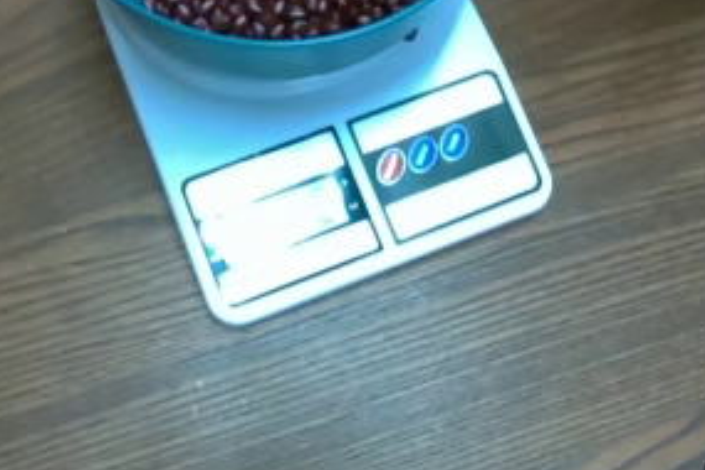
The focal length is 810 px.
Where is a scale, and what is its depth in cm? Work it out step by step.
Location: (340, 171)
Endpoints: (157, 163), (491, 40)
Size in pixels = √((491 − 157)² + (163 − 40)²) = 356 px
Actual size ≈ 15.1 cm
Distance from the camera = focal length × actual size ÷ size in pixels = 810 × 15.1 ÷ 356 = 34.4 cm
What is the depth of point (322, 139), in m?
0.332
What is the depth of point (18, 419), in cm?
32.1
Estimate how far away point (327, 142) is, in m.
0.332
